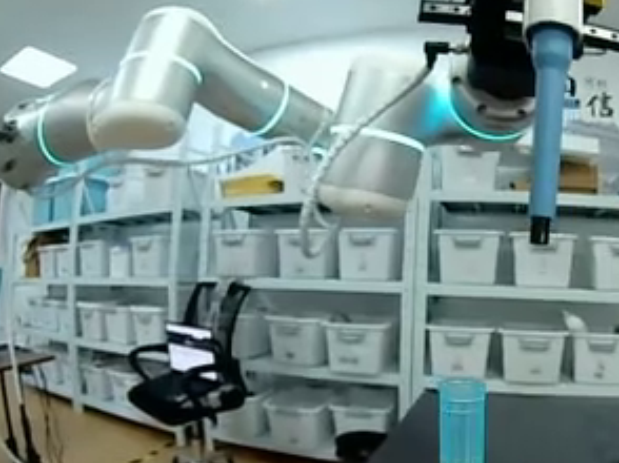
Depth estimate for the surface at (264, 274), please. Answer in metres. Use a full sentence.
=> The range from the camera to the surface at (264, 274) is 2.28m.
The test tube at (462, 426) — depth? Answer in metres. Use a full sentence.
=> The camera sees the test tube at (462, 426) at a depth of 0.09m.
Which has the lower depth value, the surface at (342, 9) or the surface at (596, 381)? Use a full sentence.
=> In the comparison between the surface at (342, 9) and the surface at (596, 381), the closer to the camera is the surface at (596, 381).
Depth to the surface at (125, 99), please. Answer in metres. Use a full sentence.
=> From the viewpoint of this photo, the surface at (125, 99) is 0.50m away.
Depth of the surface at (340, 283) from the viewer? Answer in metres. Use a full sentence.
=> The range from the camera to the surface at (340, 283) is 2.06m.
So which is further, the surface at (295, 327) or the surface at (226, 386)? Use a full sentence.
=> Seen from the camera, of the surface at (295, 327) and the surface at (226, 386) the further one is the surface at (295, 327).
